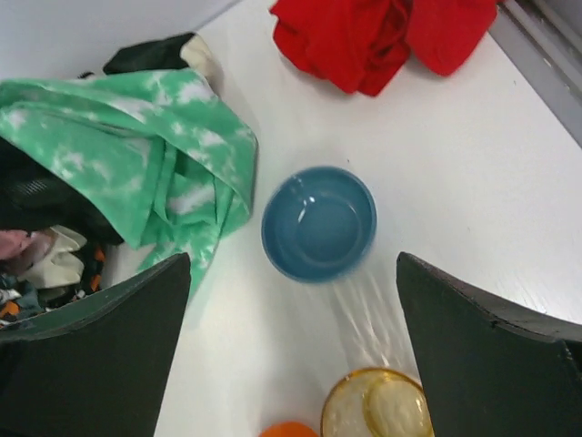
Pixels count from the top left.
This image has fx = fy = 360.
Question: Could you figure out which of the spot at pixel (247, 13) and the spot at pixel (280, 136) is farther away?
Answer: The spot at pixel (247, 13) is further.

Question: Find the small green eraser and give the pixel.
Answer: This photo doesn't show any small green eraser.

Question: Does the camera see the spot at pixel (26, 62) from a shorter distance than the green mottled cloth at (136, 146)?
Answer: No.

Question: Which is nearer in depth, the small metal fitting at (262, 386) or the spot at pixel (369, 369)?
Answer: I can't see the small metal fitting here.

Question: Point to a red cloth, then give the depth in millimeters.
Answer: (373, 36), 384 mm

